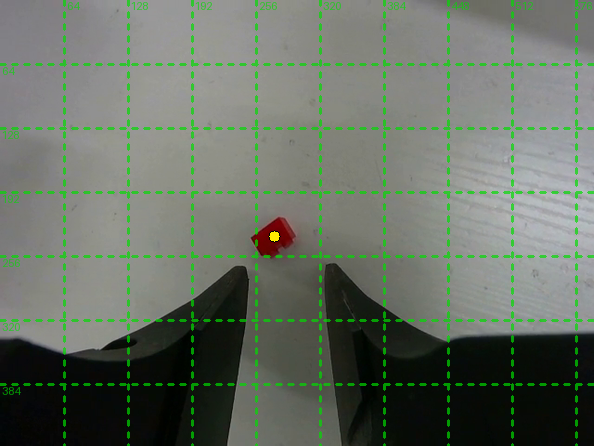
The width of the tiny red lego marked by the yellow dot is 1.2 centimeters.
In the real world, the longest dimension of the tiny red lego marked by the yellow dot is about 1.7 centimeters.
